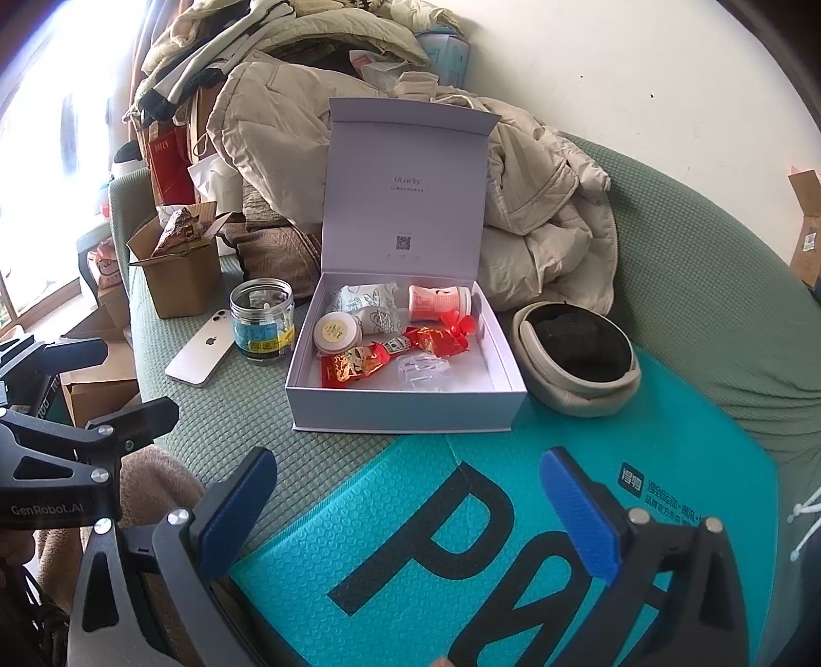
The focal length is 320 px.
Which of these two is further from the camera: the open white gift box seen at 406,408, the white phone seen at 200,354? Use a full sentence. Comparing the white phone seen at 200,354 and the open white gift box seen at 406,408, the more distant object is the white phone.
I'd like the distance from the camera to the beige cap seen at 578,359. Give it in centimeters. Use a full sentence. Along the camera's viewing axis, the beige cap seen at 578,359 is 32.8 cm out.
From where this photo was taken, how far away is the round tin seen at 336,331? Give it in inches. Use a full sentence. The depth of the round tin seen at 336,331 is 14.1 in.
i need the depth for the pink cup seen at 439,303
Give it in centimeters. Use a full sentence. The distance from the camera to the pink cup seen at 439,303 is 41.1 cm.
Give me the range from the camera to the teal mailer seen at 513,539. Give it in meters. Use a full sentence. Measured from the camera, the teal mailer seen at 513,539 is 0.230 m away.
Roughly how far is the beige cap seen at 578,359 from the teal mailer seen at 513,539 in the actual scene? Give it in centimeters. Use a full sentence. The Euclidean distance from the beige cap seen at 578,359 to the teal mailer seen at 513,539 measures 21.1 cm.
